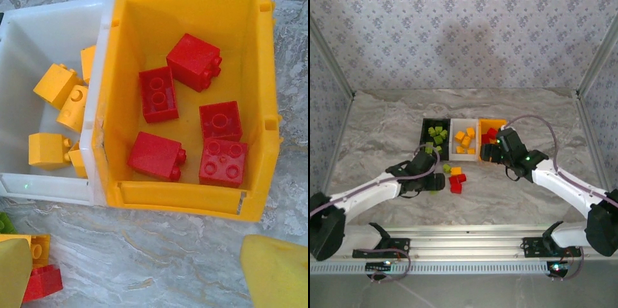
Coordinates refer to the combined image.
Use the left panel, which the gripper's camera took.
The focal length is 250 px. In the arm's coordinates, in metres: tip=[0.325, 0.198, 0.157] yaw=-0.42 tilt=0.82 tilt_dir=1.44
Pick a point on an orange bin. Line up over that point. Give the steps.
Orange bin: pixel (184, 192)
Spot straight below the gripper: (182, 243)
Offset right in the picture ≈ 0.010 m
Offset up in the picture ≈ 0.037 m
Picture right, in the arm's axes = (cos(yaw), sin(yaw)) = (cos(-0.42), sin(-0.42)) = (0.913, -0.408)
Picture up, in the arm's axes = (-sin(yaw), cos(yaw)) = (0.408, 0.913)
Move = offset right × picture right + offset up × picture up = 0.010 × (0.913, -0.408) + 0.037 × (0.408, 0.913) = (0.024, 0.030) m
New position = tip + move = (0.325, 0.198) + (0.024, 0.030) = (0.349, 0.228) m
Distance to move = √(0.024² + 0.030²) = 0.038 m
Already lined up (within 0.02 m)? 0.038 ≥ 0.02, so no
